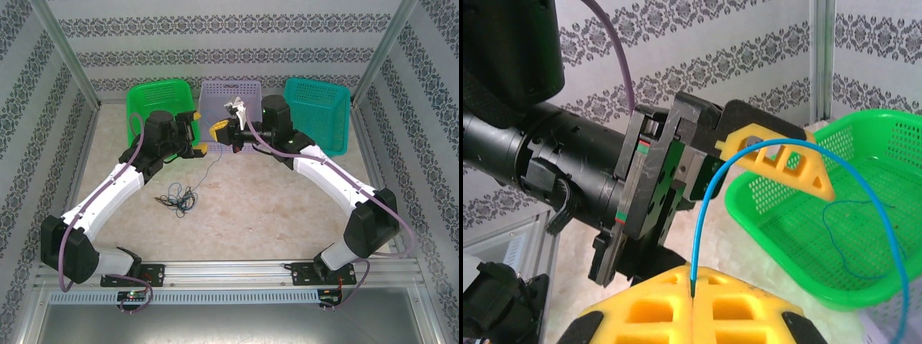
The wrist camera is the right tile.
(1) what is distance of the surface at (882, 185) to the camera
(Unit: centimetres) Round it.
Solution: I'd say 50 cm.
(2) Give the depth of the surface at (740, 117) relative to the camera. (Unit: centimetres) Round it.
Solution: Somewhere near 11 cm.
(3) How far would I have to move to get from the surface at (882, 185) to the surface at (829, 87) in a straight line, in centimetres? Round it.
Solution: About 32 cm, straight-line.
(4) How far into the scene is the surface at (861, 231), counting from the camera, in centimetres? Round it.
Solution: The camera is 44 cm from the surface at (861, 231).
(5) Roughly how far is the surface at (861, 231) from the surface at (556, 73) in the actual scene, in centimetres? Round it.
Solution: Just about 48 cm.
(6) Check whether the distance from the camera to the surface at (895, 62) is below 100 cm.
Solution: yep
